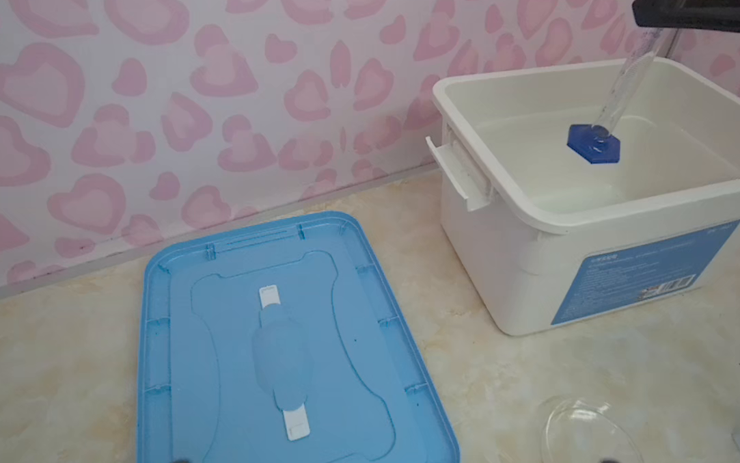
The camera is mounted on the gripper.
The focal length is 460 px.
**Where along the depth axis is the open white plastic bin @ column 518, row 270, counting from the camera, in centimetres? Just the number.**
40.0

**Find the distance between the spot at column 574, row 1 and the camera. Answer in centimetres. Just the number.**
65.9

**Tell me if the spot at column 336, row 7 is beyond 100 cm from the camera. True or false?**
false

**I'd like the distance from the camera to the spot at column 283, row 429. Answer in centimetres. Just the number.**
39.9

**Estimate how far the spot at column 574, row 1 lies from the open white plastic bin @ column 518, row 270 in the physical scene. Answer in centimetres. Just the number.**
46.9

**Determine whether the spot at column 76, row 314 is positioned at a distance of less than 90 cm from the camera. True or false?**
true

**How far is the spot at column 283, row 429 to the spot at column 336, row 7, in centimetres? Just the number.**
41.5

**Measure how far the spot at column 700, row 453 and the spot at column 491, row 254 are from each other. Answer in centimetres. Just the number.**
23.9

